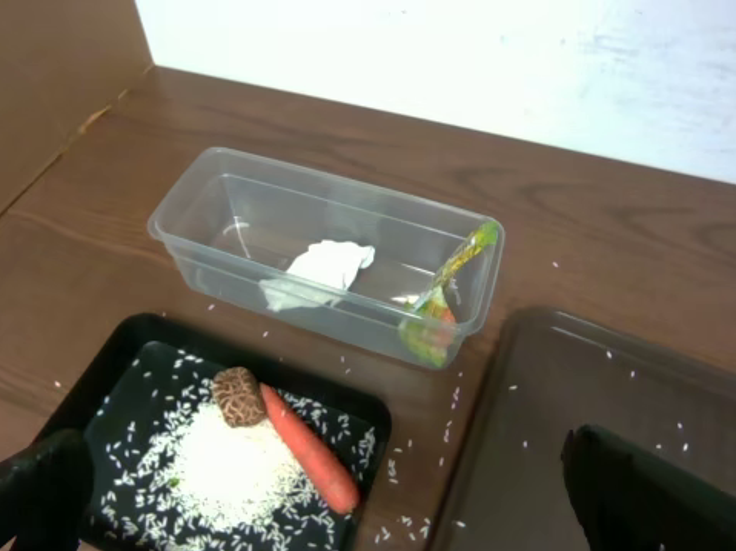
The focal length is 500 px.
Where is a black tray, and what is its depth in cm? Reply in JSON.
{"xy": [148, 338], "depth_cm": 49.2}
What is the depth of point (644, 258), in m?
0.559
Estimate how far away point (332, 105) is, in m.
0.733
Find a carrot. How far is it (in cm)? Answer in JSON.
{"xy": [329, 476], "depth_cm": 39.7}
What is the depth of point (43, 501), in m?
0.079
